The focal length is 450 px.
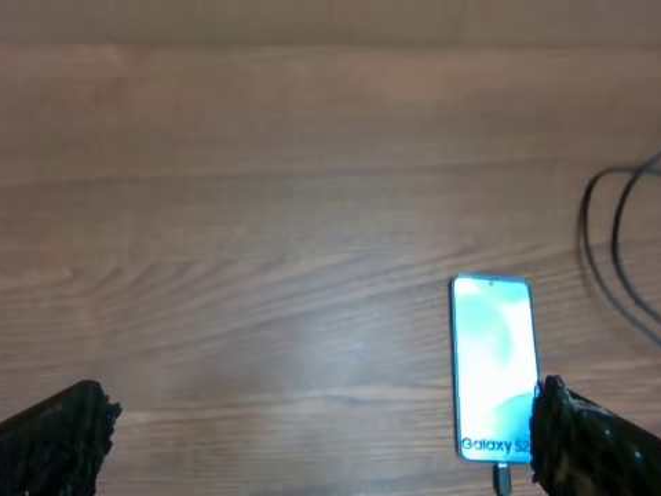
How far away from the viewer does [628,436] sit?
0.071 metres

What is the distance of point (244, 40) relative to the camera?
0.498 metres

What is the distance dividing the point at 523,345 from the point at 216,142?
0.350m

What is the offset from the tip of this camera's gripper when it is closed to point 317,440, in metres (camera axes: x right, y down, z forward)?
(-0.009, 0.122, 0.268)

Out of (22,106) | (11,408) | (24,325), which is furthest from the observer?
(22,106)

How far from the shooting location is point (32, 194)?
16.12 inches

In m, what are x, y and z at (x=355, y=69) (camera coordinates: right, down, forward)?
(0.028, -0.200, 0.500)

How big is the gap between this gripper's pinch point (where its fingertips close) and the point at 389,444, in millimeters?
306

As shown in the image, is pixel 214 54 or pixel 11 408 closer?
pixel 11 408

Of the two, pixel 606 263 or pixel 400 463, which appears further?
pixel 606 263

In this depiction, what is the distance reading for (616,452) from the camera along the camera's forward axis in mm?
71

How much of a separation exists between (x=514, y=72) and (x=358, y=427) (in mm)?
432

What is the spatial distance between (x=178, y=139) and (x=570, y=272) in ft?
1.349

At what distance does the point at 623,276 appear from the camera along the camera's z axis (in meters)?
0.443

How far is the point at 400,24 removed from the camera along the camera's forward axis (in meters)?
0.499

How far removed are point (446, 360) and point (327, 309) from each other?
116 millimetres

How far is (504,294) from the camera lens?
416mm

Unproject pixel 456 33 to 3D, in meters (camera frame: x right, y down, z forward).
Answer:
(0.146, -0.249, 0.518)

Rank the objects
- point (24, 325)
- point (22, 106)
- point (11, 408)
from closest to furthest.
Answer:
point (11, 408)
point (24, 325)
point (22, 106)

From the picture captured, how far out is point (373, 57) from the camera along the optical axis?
0.510 meters

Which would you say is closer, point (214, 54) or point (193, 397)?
point (193, 397)

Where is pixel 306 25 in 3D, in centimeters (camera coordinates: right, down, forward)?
(-2.7, -24.4, 48.9)

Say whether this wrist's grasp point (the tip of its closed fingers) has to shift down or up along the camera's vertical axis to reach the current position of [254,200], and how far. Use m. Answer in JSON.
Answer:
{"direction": "up", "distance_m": 0.080}

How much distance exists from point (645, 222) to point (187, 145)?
481 millimetres

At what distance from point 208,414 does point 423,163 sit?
314mm

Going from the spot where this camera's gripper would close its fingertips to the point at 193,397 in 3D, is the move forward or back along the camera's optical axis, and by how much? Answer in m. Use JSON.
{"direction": "forward", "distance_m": 0.269}

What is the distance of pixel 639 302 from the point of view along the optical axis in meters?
0.435
